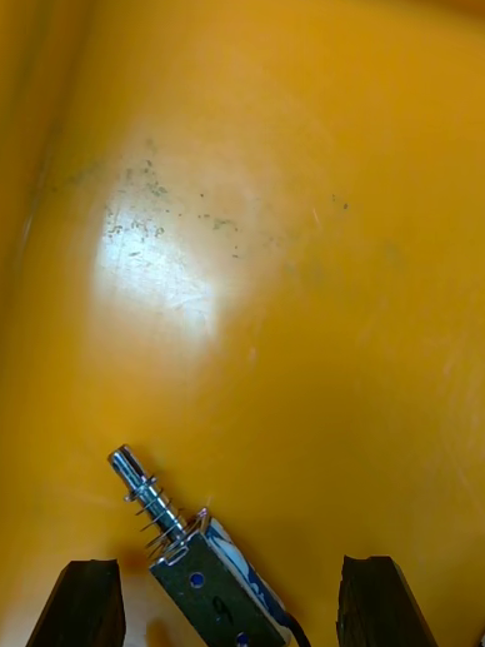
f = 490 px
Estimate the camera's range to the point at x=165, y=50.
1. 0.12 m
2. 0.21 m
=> 1
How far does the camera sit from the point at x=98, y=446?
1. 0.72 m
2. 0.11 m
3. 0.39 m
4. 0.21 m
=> 2
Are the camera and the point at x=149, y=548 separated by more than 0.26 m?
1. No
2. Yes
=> 1
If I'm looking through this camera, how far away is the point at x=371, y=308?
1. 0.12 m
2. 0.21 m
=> 1
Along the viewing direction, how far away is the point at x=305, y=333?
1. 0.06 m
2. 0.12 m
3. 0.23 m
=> 2
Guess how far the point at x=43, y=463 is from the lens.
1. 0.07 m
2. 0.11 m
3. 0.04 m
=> 2
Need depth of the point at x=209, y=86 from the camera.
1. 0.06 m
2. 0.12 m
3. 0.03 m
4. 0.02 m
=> 2
